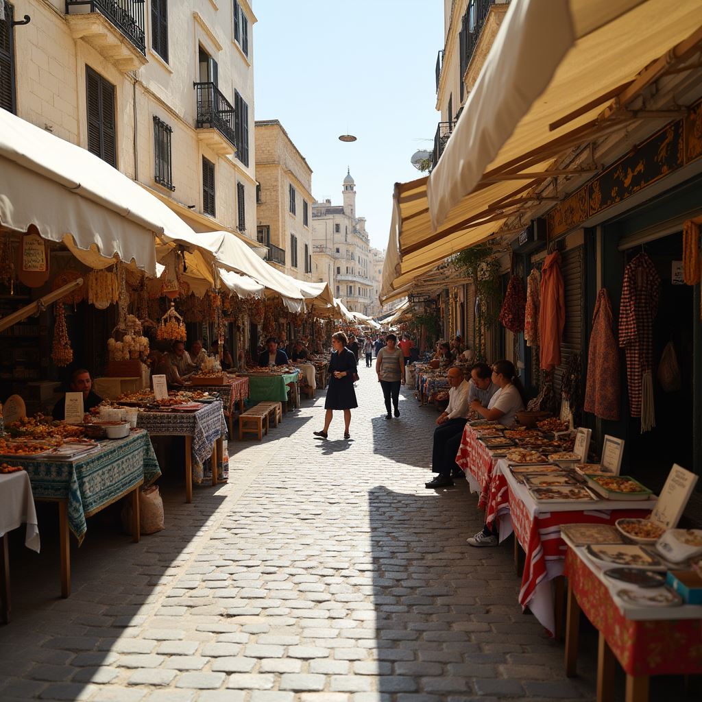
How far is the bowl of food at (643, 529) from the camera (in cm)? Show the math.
Opposite edges: (616, 528), (665, 530)
Physical size ~ 26.7 cm
Size in pixels = sqrt((665 - 616)**2 + (530 - 528)**2) = 49 px
Focal length ~ 580 px
Distance = focal length * physical size / size in pixels = 580 * 26.7 / 49 = 316.0 cm
